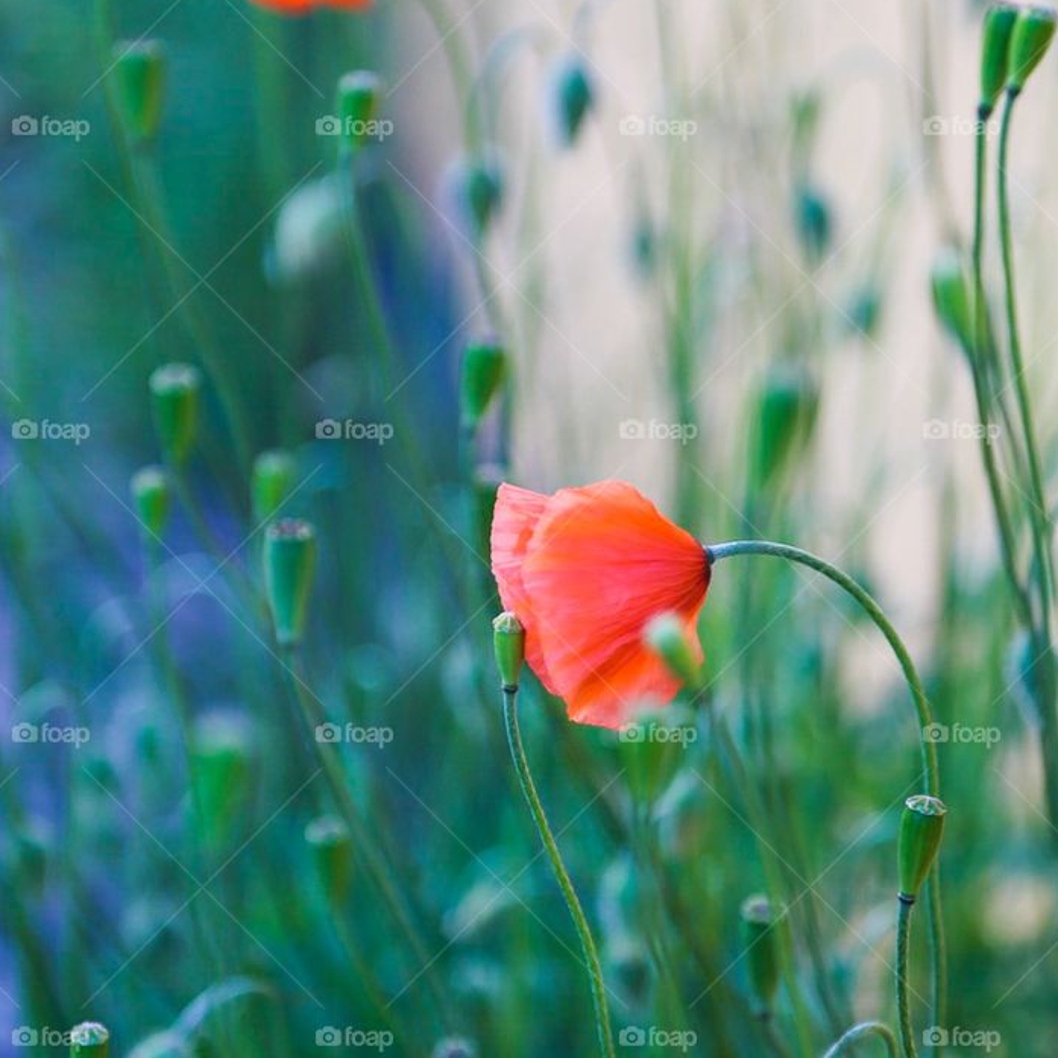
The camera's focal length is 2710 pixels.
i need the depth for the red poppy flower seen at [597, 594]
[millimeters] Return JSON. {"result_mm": 522}
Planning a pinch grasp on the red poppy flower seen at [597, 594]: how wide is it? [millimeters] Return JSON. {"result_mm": 45}
